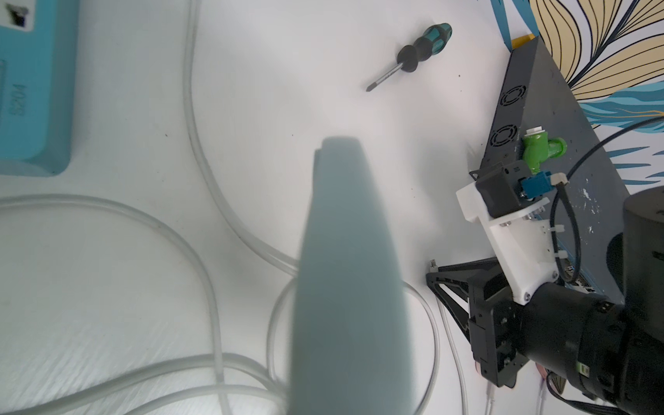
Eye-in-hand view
Has the spot at (125, 412) got more than 30 cm of space between it and the camera? (Y/N)
Answer: N
quick q: the spot at (178, 414) farther from cam than the spot at (492, 405)? (Y/N)
Answer: N
Along the optical axis, what's the offset from the spot at (217, 160) to the spot at (638, 11)? I need it in cm. Roughly is fine.
Answer: Roughly 18 cm.
Quick one: depth of the spot at (177, 316)? I need it in cm. Roughly is fine.
Answer: It's about 17 cm away.
What's the as-the-crow-flies distance from the spot at (121, 15) to the spot at (492, 405)? I need it in cm. Roughly is fine.
Answer: Around 51 cm, point to point.
Camera-to-spot at (121, 15) range? I need it in cm. Roughly is fine.
Answer: The spot at (121, 15) sits about 18 cm away.
